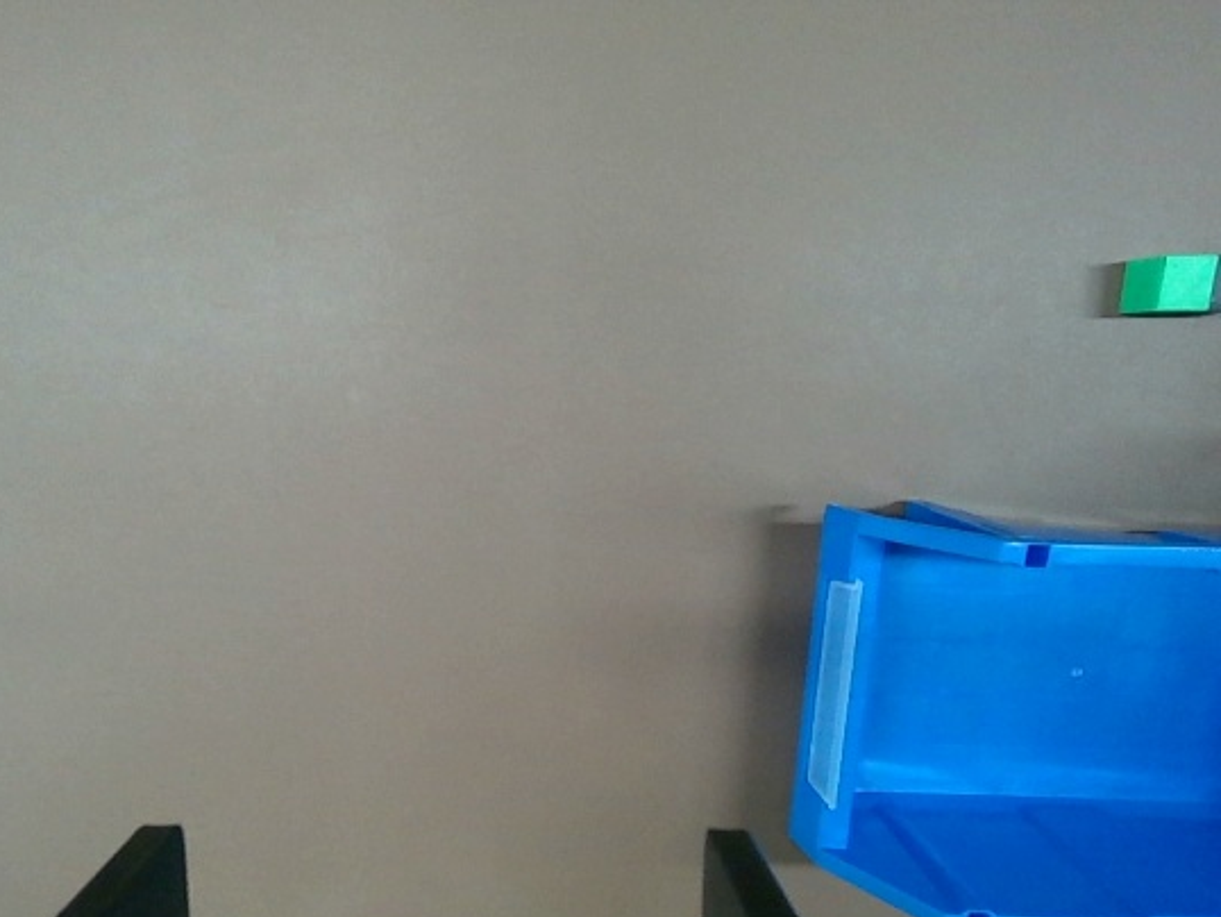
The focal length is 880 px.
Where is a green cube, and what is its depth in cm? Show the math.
Location: (1179, 282)
Opposite edges: (1169, 255), (1169, 312)
Apparent span = 312 - 255 = 57 px
Actual span ~ 3.5 cm
Distance = focal length * actual span / apparent span = 880 * 3.5 / 57 = 54.0 cm
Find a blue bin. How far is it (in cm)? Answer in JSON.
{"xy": [1011, 743], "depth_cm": 64.4}
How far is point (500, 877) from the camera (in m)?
0.680
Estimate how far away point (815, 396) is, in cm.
60.4
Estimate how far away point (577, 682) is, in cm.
64.8
